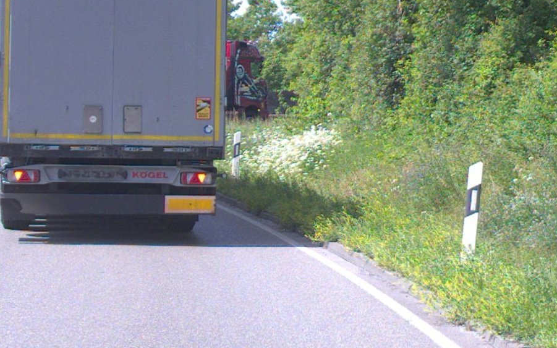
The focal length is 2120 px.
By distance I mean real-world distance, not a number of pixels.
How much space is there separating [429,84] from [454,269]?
74.5 feet

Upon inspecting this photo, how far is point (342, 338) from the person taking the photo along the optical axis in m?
14.6

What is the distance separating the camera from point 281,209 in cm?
3062

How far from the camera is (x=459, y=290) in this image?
15.8 m

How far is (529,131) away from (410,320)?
16054 mm

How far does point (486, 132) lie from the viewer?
34.7 meters

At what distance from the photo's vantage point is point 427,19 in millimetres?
42712

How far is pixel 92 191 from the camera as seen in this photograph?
24.2 m

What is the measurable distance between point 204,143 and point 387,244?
315 centimetres

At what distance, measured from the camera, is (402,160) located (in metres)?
38.4

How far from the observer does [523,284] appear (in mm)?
16144

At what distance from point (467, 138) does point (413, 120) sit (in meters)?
5.31

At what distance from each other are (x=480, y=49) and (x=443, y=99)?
3.00m

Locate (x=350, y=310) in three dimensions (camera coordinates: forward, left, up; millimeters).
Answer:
(16714, -570, -1071)

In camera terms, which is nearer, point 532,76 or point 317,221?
point 317,221

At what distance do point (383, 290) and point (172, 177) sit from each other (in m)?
5.21

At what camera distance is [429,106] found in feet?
133

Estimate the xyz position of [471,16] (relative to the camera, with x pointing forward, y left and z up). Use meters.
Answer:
(38.71, -3.53, 2.86)

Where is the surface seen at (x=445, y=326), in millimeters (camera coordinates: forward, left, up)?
(15577, -1228, -1111)
